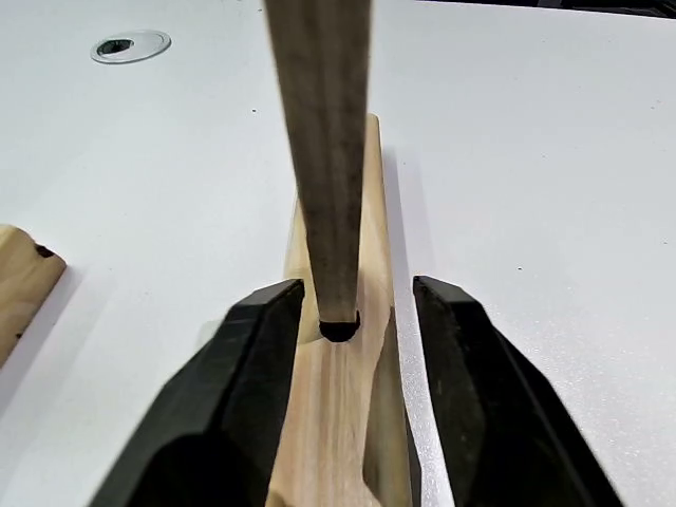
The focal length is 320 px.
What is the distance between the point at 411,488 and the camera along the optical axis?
0.309 ft

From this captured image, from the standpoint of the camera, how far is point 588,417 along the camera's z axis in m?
0.110

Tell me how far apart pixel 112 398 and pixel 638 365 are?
192 mm

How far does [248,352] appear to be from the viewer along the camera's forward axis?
2.42 inches

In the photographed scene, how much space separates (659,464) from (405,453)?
87 mm

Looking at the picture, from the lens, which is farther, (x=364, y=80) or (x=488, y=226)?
(x=488, y=226)

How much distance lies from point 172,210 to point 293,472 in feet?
0.446

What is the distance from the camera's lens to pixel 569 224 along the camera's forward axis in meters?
0.156

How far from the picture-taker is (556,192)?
0.167m

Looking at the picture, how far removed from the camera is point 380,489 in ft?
0.277

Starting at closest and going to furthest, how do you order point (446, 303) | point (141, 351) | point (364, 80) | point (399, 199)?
1. point (364, 80)
2. point (446, 303)
3. point (141, 351)
4. point (399, 199)

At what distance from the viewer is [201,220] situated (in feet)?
0.524

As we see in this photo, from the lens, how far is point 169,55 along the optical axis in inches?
10.06

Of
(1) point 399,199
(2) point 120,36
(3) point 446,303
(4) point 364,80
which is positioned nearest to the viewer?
(4) point 364,80

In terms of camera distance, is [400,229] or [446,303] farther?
[400,229]

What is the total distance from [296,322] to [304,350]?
0.056ft

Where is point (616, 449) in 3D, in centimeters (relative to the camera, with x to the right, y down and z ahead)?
(8.9, 5.9, 10.4)

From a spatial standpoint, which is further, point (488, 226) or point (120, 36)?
point (120, 36)

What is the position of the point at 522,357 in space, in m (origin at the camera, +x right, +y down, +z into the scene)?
(0.035, 0.018, 0.064)

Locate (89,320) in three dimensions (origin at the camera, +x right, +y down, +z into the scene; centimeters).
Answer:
(-10.4, 2.1, 13.0)

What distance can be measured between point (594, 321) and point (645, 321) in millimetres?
21

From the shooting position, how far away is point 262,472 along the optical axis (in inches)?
2.56
